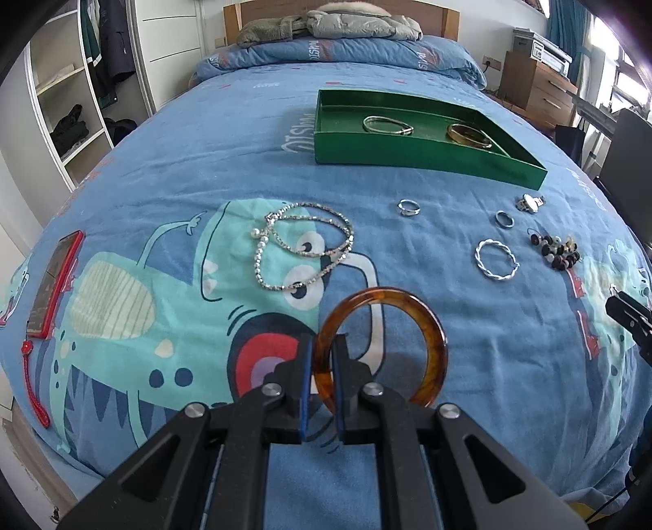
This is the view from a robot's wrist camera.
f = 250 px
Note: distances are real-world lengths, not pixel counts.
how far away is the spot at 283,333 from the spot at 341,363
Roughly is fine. 6 centimeters
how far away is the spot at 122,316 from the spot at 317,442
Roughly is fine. 17 centimeters
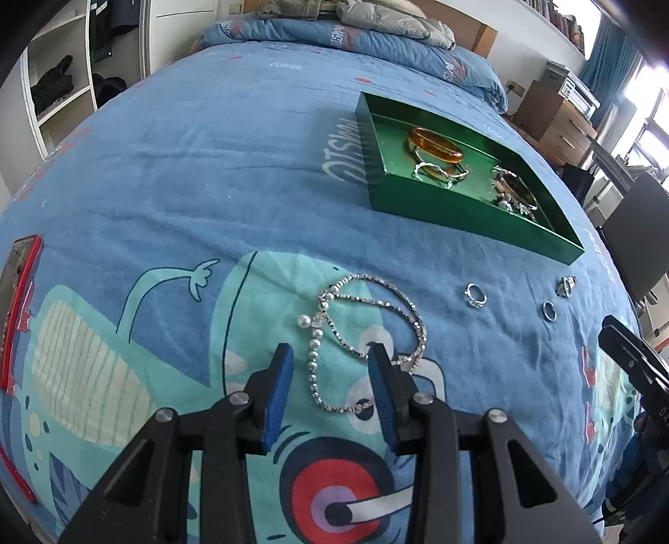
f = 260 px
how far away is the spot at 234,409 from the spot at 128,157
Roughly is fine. 28 centimeters
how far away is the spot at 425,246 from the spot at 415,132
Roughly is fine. 16 centimeters
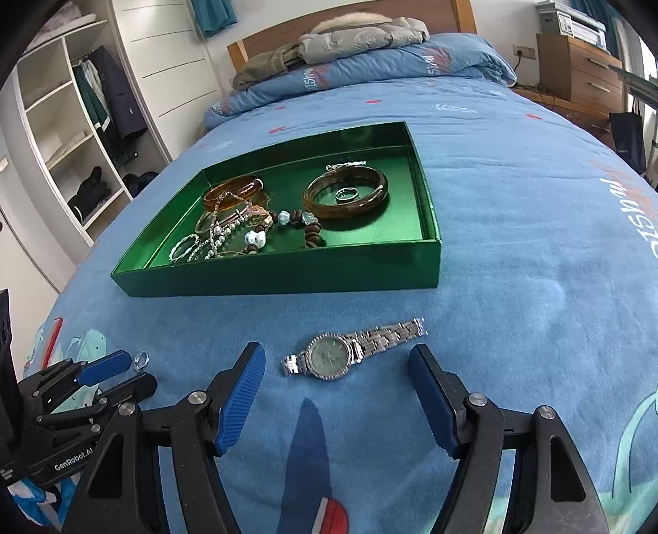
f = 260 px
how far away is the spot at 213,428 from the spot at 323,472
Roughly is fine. 6 centimeters
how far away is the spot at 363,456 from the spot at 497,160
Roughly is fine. 29 centimeters
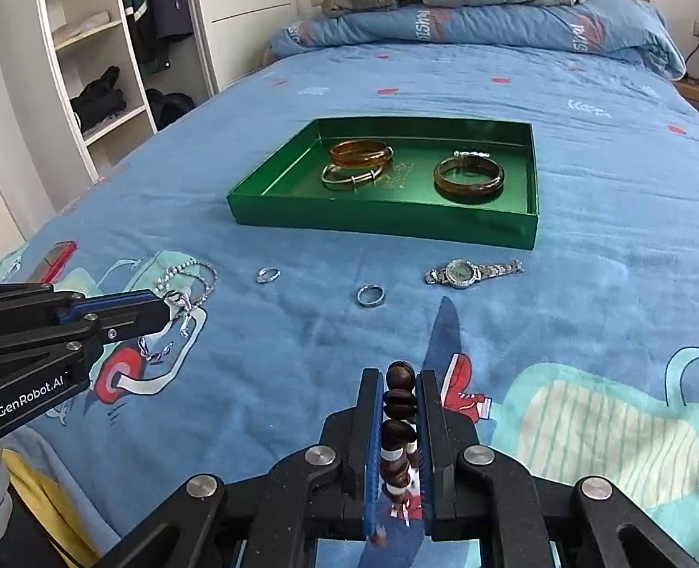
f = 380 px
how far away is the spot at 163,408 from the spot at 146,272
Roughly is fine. 18 centimeters
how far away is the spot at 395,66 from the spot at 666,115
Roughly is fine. 67 centimeters
